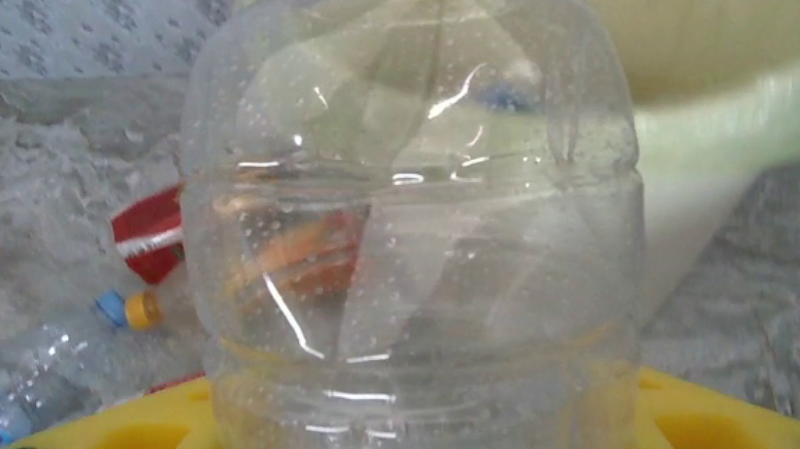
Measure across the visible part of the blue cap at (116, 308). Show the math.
Physical size ~ 3.0 cm
Edge pixels: (103, 294), (127, 320)
Size in the image = sqrt((127 - 103)**2 + (320 - 294)**2) = 35 px
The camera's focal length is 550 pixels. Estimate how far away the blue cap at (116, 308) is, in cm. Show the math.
Distance from the camera = focal length * physical size / size in the image = 550 * 3.0 / 35 = 47.1 cm
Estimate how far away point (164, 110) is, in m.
0.66
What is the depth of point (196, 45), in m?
0.65
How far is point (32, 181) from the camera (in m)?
0.61
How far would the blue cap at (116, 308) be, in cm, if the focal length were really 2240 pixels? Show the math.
Distance from the camera = focal length * physical size / size in the image = 2240 * 3.0 / 35 = 192.0 cm
